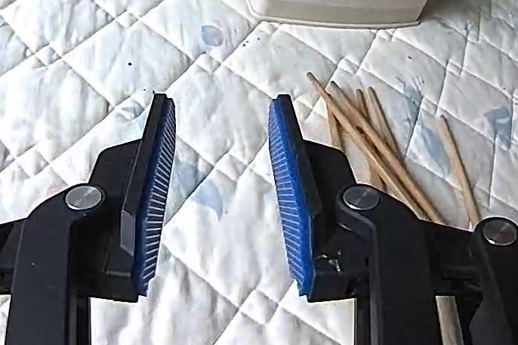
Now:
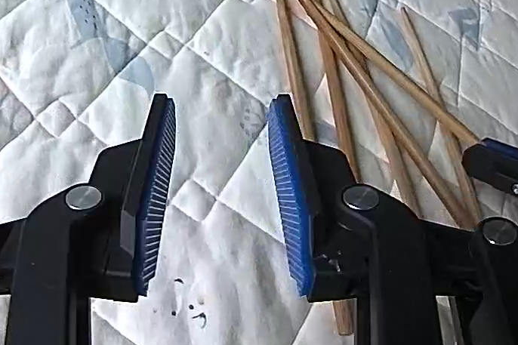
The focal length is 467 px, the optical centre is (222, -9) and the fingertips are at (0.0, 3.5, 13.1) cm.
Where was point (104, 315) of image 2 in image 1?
out of view
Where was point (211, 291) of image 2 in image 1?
out of view
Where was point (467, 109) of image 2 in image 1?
[497, 208]
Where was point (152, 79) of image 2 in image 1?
[221, 202]
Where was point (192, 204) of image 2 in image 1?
[258, 311]
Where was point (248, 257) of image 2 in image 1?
out of view
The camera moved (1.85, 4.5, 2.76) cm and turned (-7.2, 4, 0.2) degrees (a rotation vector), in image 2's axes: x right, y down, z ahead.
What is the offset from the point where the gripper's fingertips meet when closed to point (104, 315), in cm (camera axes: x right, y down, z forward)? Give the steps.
In image 1: out of view, so can't triangulate
Depth by eye: about 14.9 cm
Right of the camera: about -4.7 cm
Down from the camera: about 13.0 cm
Offset = (right, down, depth) - fingertips = (-4.7, 13.0, 14.9) - (0.0, 3.5, 13.1) = (-4.7, 9.5, 1.8) cm
Between the fingers? no
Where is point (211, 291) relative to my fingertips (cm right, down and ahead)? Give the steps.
In image 1: out of view, so can't triangulate
Depth by eye: about 16.7 cm
Right of the camera: about -0.4 cm
Down from the camera: about 12.6 cm
Offset = (right, down, depth) - fingertips = (-0.4, 12.6, 16.7) - (0.0, 3.5, 13.1) = (-0.4, 9.1, 3.6) cm
Between the fingers? no
